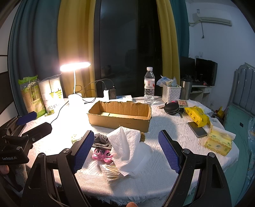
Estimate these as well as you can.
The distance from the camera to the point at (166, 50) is 91 centimeters.
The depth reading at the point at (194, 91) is 126 centimeters.
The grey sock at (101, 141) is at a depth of 31 centimeters.
